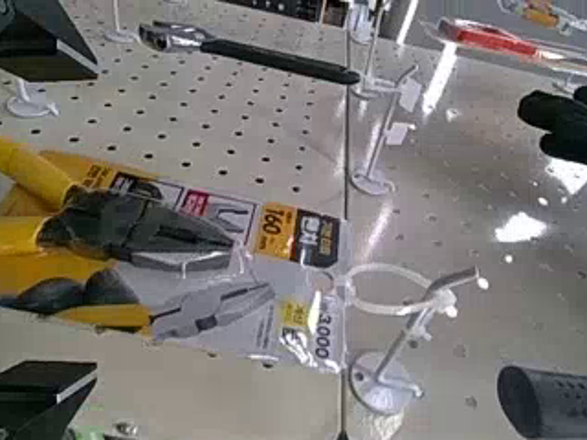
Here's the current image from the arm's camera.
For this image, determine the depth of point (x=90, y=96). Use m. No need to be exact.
0.35
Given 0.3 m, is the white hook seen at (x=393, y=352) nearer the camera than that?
Yes
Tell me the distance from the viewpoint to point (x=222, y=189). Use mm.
291
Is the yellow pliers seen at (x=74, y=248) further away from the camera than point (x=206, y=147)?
No
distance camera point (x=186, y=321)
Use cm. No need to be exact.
13
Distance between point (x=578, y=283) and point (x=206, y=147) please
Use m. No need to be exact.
0.30
